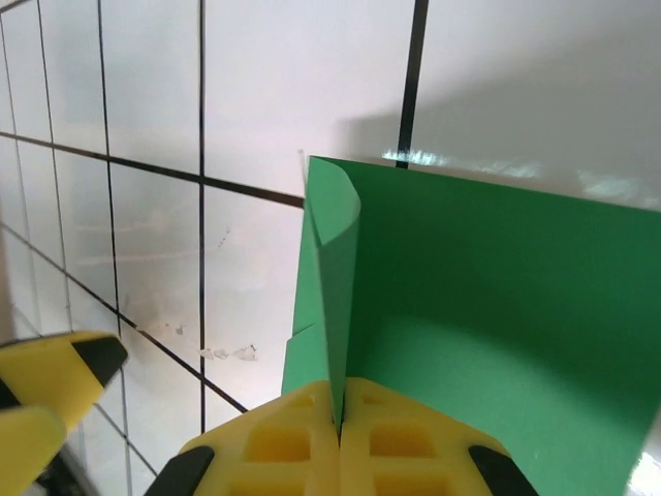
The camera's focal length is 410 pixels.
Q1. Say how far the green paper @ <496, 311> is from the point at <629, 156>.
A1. About 4 cm.

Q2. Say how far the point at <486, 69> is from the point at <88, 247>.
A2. About 28 cm.

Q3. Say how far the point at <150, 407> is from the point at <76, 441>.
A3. About 20 cm.

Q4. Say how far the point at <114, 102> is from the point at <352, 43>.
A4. About 17 cm.

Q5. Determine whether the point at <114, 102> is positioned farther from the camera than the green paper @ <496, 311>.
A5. Yes.

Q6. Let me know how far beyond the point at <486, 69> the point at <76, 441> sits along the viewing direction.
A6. About 30 cm.

